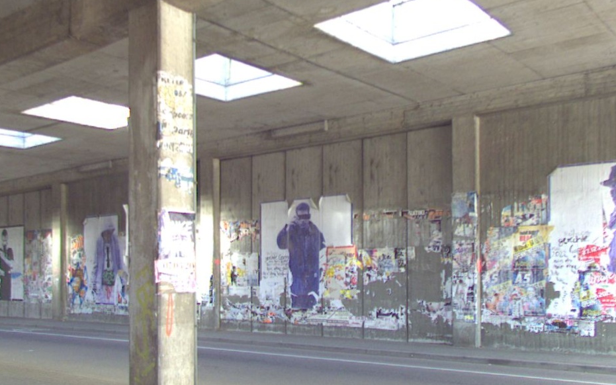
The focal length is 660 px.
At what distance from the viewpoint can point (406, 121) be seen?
1432 cm

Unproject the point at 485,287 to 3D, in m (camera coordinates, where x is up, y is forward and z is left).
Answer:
(-1.82, 13.10, -3.44)

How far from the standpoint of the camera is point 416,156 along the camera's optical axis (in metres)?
14.4

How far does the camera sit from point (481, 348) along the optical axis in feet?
42.4

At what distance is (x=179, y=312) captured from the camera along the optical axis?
658 cm

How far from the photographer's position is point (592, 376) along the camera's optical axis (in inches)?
396

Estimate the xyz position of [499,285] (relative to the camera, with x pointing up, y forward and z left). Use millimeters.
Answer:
(-1756, 12987, -3664)

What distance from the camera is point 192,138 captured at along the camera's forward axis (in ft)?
22.8

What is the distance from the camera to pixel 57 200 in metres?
21.6

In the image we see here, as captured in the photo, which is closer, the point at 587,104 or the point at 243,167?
the point at 587,104

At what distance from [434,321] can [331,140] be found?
15.1 feet

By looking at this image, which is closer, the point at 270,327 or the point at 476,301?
the point at 476,301

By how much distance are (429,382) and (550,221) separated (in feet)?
15.9

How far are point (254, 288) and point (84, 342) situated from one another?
4387 millimetres

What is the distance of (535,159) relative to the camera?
12849 mm

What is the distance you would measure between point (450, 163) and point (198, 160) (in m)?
7.94

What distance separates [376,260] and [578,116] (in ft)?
15.9

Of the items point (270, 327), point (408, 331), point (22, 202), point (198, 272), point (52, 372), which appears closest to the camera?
point (198, 272)

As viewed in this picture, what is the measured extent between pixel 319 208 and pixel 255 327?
3451mm

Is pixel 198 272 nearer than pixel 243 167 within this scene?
Yes

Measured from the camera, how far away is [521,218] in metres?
12.9

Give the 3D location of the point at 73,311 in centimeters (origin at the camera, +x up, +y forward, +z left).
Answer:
(-379, 2094, 772)

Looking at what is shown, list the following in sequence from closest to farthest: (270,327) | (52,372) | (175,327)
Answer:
1. (175,327)
2. (52,372)
3. (270,327)
